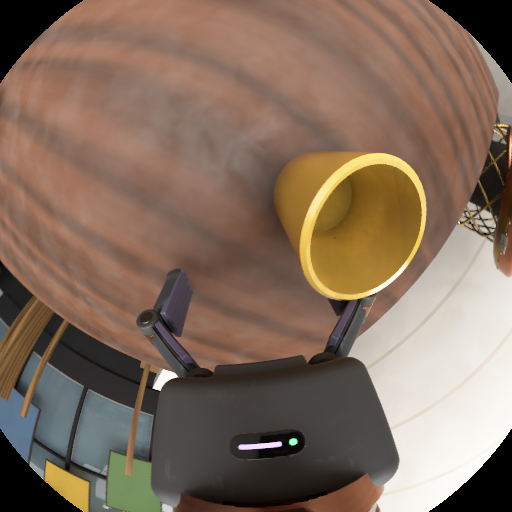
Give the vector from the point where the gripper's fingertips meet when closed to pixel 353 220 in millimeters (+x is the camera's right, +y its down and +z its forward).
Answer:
(76, -38, -12)

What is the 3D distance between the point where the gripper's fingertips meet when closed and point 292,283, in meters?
0.056

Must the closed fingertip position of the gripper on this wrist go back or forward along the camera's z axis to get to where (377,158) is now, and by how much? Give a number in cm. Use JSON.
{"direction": "back", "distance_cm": 8.7}

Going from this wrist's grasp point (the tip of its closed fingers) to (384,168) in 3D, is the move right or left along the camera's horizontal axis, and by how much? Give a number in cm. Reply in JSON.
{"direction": "right", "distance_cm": 6.2}

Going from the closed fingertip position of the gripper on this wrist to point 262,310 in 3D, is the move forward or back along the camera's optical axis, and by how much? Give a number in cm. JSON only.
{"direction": "forward", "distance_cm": 5.4}

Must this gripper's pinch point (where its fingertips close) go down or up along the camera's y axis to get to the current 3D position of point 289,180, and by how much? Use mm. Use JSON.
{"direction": "up", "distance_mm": 51}

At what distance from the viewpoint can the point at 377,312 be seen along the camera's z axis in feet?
0.720

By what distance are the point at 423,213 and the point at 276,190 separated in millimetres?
88

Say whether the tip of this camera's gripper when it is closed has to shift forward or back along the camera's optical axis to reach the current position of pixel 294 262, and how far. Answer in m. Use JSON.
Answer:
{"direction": "forward", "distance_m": 0.025}

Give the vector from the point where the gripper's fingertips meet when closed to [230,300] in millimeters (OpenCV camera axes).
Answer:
(-22, 32, 43)

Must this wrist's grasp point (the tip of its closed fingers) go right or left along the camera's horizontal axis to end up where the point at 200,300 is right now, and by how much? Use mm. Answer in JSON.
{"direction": "left", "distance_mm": 52}

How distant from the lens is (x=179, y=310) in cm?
11.0

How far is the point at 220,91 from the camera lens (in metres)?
0.087

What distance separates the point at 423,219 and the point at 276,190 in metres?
0.088

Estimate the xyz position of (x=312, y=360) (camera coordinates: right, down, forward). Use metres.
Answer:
(0.022, 0.040, 0.061)

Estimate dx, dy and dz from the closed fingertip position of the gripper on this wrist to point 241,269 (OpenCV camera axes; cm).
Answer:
(-0.9, 0.0, 2.5)

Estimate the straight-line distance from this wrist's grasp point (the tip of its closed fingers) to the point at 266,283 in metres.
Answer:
0.040

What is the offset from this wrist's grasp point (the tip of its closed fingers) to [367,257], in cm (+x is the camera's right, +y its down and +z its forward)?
(7.1, -1.1, -3.7)

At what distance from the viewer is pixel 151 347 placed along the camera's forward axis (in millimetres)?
223

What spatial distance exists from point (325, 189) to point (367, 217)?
0.077 meters
